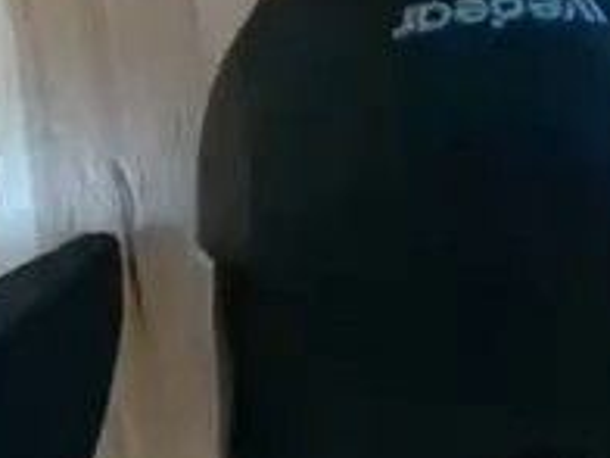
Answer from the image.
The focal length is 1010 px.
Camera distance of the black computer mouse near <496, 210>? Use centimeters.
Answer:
Somewhere near 8.9 centimeters.
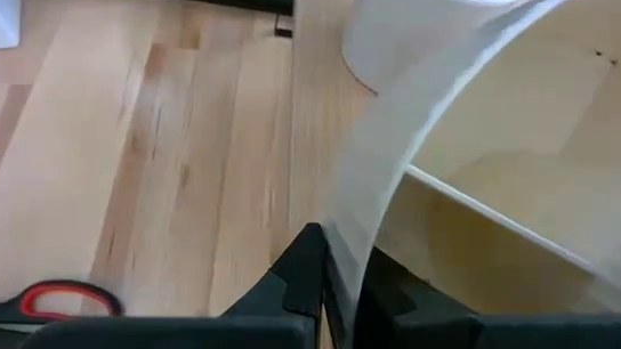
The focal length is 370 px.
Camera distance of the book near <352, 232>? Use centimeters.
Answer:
Somewhere near 8.2 centimeters.
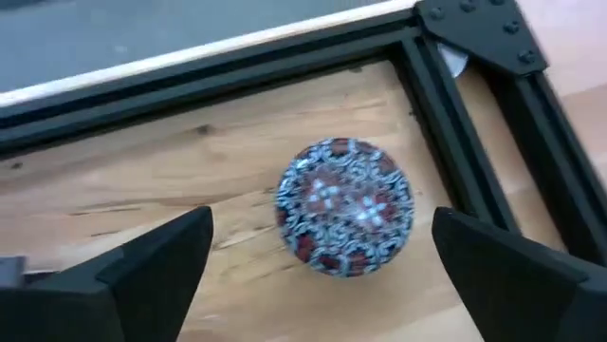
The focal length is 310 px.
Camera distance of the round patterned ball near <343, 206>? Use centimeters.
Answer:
Somewhere near 13.5 centimeters.
